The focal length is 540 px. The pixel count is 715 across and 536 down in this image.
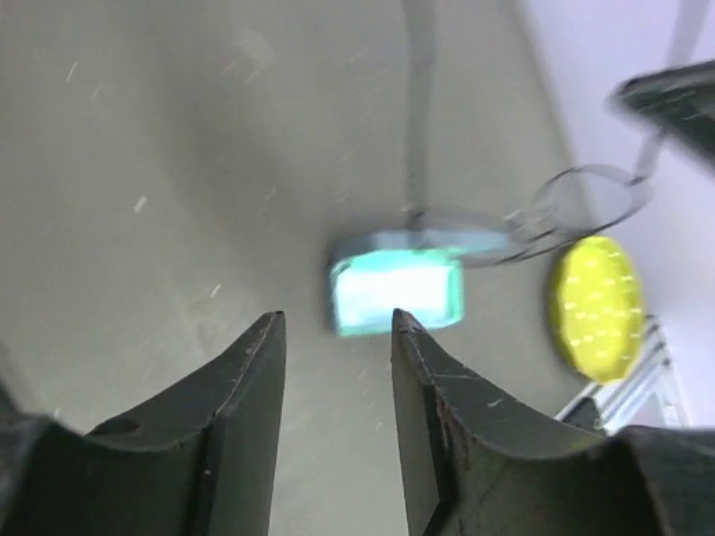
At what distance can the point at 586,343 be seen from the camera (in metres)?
0.721

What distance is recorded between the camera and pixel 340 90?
53.3 centimetres

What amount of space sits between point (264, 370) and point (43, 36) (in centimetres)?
39.3

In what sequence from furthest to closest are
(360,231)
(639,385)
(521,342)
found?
1. (639,385)
2. (521,342)
3. (360,231)

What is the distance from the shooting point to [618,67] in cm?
73.7

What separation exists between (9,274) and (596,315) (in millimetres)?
680

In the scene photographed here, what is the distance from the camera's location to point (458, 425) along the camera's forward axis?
0.245ft

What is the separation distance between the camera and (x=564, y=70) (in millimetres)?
772

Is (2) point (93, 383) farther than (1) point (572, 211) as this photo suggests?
No

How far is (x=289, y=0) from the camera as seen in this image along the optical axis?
507mm

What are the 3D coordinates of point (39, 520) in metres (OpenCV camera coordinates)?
(-0.020, 0.016, 0.033)

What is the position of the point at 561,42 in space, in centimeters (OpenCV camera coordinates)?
(29.0, -32.1, 77.3)

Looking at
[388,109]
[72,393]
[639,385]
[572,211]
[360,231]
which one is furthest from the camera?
[639,385]

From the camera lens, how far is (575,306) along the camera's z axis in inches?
27.98

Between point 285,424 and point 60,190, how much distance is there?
0.843 ft

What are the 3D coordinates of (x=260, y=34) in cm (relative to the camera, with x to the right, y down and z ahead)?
(-8.9, -21.3, 48.4)

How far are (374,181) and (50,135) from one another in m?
0.293

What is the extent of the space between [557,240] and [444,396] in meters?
0.683

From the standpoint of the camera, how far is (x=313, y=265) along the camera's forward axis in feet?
1.626

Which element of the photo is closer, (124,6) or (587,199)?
(124,6)

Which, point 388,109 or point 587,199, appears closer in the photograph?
point 388,109

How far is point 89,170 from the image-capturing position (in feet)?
1.273

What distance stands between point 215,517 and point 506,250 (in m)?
0.630
